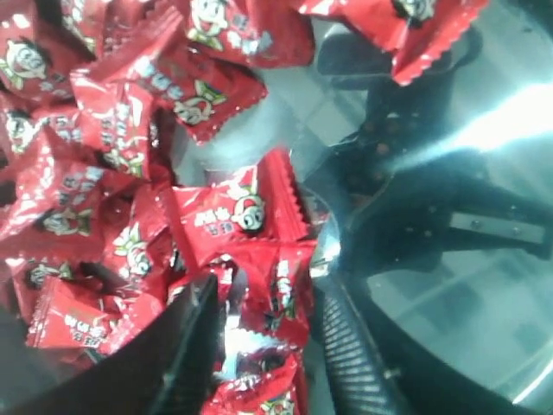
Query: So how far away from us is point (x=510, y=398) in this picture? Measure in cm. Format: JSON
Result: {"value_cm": 13.2}
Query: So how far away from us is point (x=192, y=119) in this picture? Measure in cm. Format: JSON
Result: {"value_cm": 12.0}
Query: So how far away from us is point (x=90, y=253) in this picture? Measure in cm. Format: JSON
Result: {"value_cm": 13.7}
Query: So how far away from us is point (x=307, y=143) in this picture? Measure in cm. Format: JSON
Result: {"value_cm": 13.1}
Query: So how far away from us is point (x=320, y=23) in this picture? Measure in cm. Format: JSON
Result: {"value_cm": 11.8}
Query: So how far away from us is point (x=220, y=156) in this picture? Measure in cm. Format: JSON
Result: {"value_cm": 14.1}
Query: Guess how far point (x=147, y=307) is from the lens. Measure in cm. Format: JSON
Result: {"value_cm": 15.4}
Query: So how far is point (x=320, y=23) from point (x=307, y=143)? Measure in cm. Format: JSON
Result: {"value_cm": 3.4}
